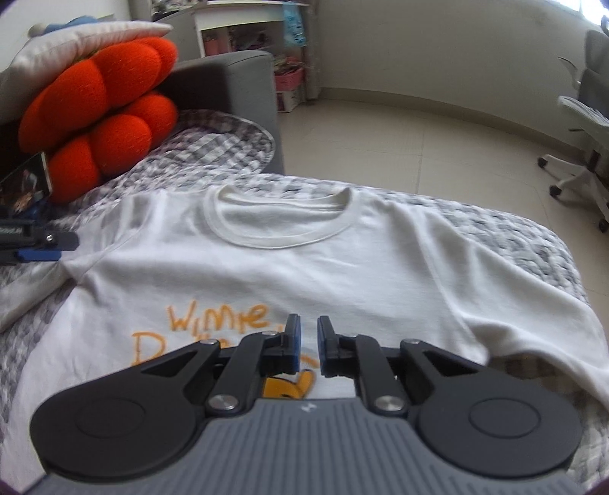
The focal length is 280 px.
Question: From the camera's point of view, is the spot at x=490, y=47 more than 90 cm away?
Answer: Yes.

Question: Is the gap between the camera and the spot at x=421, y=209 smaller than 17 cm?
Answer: No.

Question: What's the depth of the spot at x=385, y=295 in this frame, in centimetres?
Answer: 19.1

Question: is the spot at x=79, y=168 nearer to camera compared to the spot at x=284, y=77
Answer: Yes.

